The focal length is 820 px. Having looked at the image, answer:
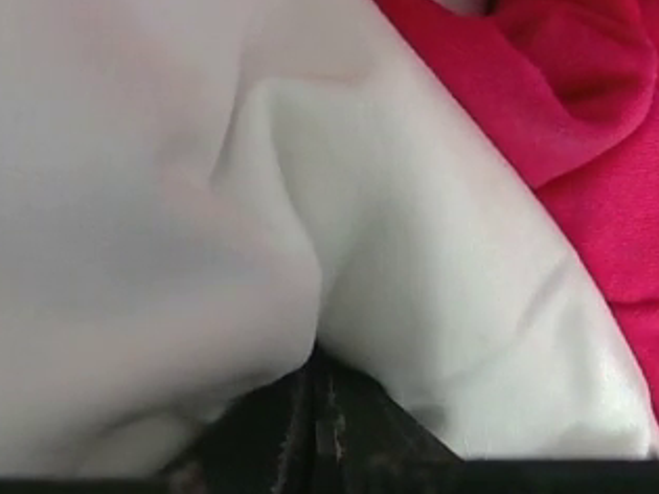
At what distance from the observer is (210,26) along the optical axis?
111 mm

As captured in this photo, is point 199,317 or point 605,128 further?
point 605,128

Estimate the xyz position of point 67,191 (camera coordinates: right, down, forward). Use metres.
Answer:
(-0.032, -0.007, 0.102)

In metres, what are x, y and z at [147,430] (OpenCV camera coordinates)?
(-0.023, 0.023, 0.104)

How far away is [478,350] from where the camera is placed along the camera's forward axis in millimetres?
109

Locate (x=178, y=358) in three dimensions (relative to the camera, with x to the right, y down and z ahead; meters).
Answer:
(-0.018, 0.014, 0.101)

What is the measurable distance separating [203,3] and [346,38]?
0.020m

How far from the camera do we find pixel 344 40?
4.39 inches

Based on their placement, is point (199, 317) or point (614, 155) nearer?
point (199, 317)

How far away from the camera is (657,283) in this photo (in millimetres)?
131

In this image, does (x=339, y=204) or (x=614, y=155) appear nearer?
(x=339, y=204)

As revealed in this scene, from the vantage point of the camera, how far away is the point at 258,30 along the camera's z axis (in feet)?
0.368

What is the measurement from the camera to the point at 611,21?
129 millimetres

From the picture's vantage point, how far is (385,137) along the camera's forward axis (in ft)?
0.353

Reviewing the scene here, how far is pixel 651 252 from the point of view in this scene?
5.15 inches

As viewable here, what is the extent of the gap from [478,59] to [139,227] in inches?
2.16

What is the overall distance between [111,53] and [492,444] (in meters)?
0.072

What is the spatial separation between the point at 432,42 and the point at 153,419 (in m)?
0.066

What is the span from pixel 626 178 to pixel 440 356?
4.6cm

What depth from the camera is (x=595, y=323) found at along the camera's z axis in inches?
4.59
